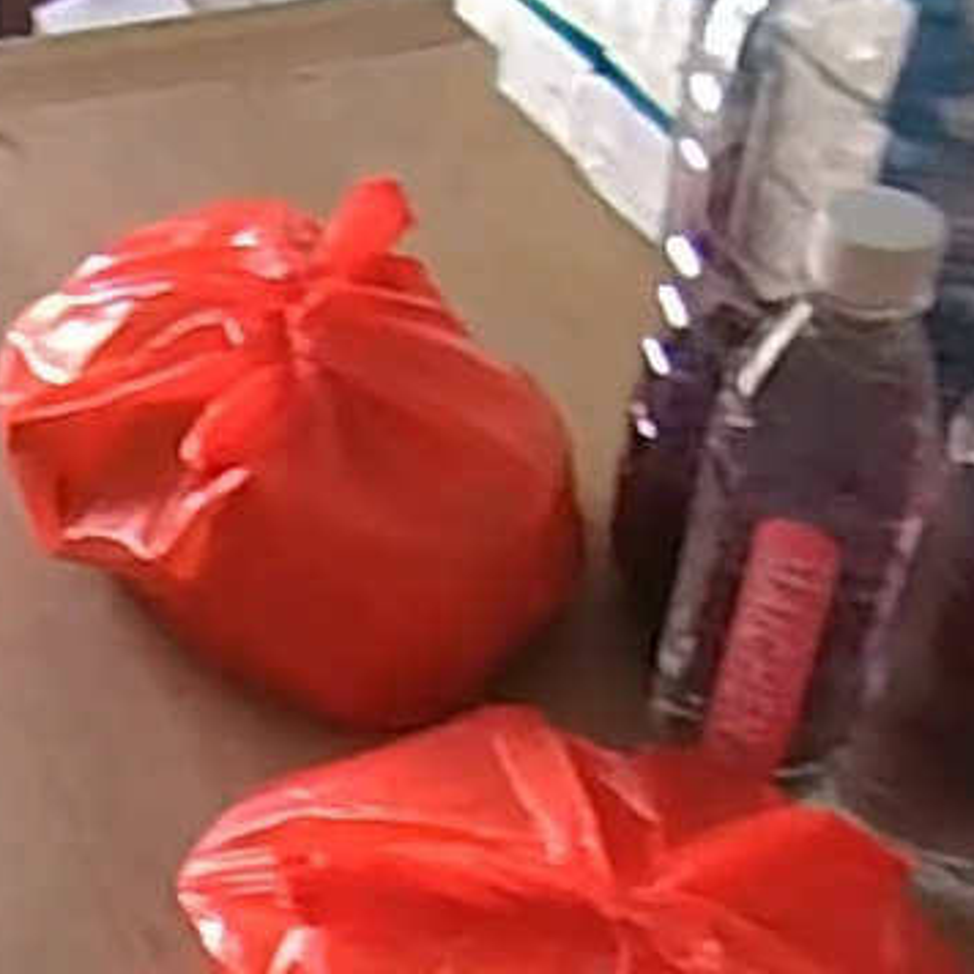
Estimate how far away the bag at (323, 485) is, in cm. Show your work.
Edges: (127, 232), (459, 706)
Real size: about 20.5 cm
Size in pixels = sqrt((459 - 127)^2 + (706 - 232)^2) = 579 px
Focal length: about 1910 px
Distance from the camera = focal length * real size / size in pixels = 1910 * 20.5 / 579 = 67.6 cm
